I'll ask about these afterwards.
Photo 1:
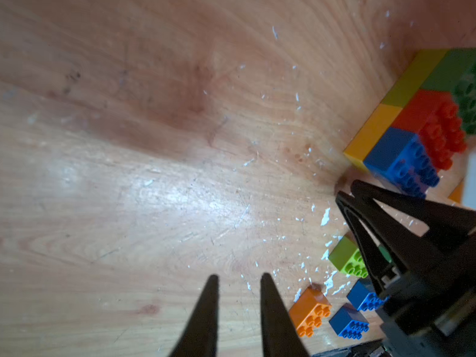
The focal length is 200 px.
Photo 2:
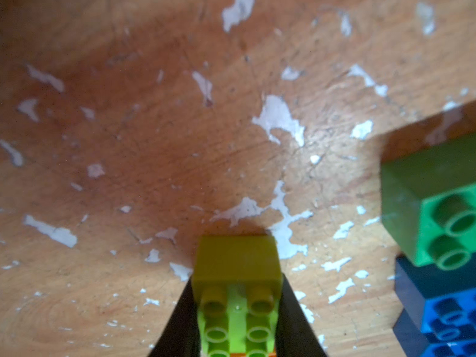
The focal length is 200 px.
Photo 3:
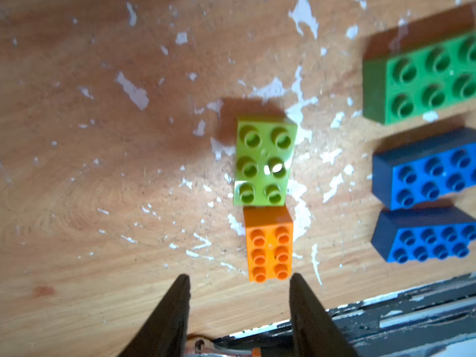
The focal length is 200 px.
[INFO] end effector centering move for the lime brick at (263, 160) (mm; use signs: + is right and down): 13, -42
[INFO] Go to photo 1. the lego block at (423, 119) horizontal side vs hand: right
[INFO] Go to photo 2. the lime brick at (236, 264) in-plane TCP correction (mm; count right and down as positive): -1, -25
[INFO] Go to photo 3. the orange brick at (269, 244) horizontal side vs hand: right
